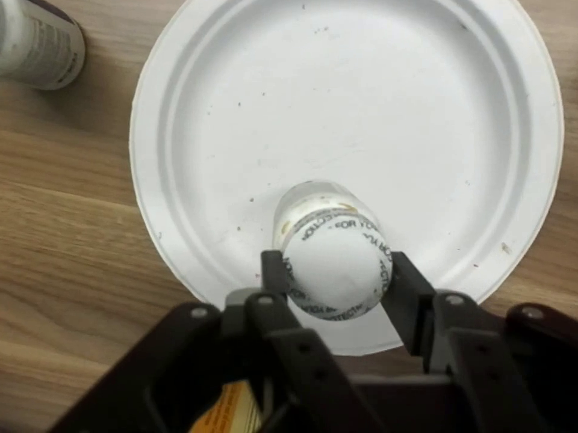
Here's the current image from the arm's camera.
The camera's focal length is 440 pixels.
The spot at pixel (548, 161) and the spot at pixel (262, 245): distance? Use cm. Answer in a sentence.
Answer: Between the spot at pixel (548, 161) and the spot at pixel (262, 245), the distance is 15.3 centimeters.
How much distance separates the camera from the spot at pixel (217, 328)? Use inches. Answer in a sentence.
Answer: The spot at pixel (217, 328) appears at a camera distance of 4.5 inches.
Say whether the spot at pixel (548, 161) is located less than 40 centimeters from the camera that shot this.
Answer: Yep.
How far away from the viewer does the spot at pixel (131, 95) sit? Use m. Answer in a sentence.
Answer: The estimated depth of the spot at pixel (131, 95) from the camera is 0.251 meters.
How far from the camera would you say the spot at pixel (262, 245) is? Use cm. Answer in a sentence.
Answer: From the lens, the spot at pixel (262, 245) is about 26.0 centimeters away.
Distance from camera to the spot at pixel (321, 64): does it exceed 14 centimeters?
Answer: Yep.
